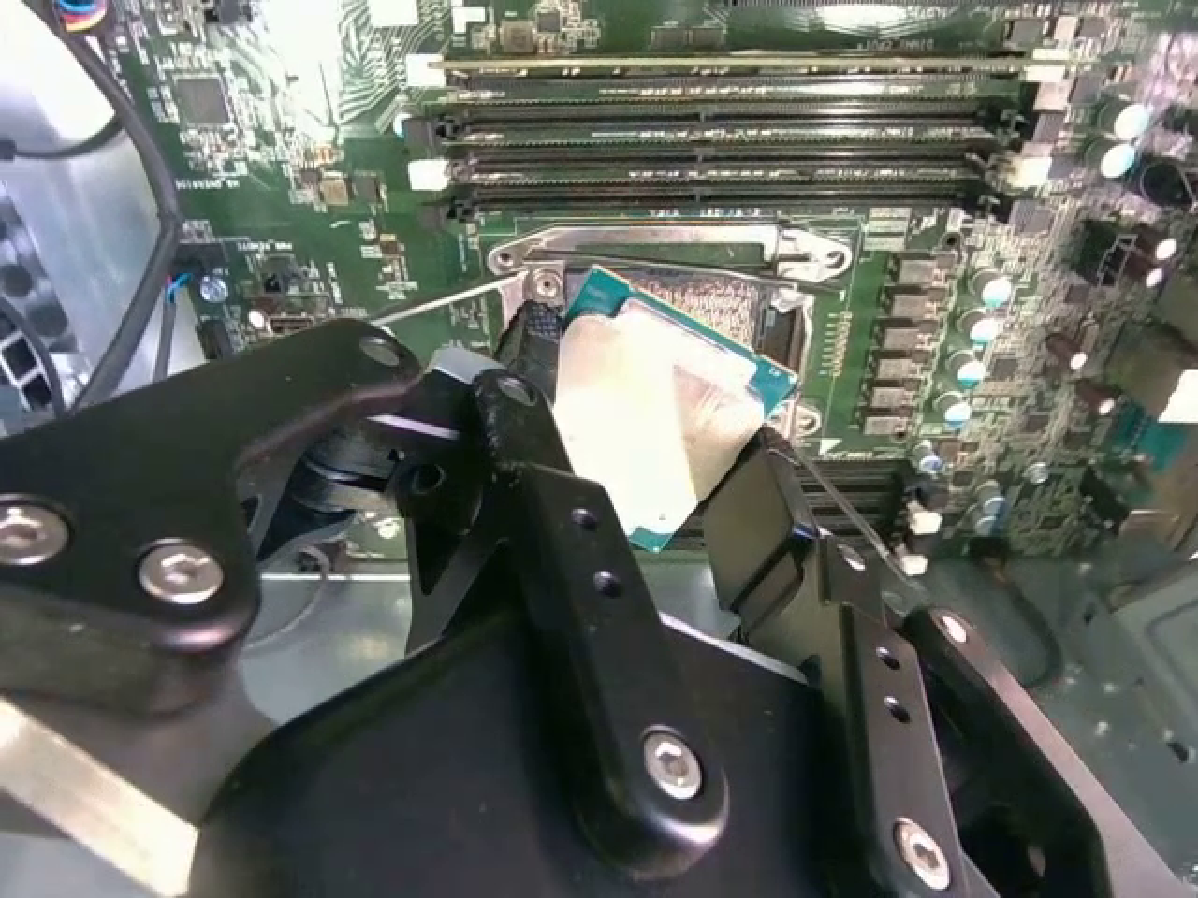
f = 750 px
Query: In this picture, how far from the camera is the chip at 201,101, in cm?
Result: ~19.0 cm
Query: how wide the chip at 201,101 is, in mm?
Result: ~13 mm
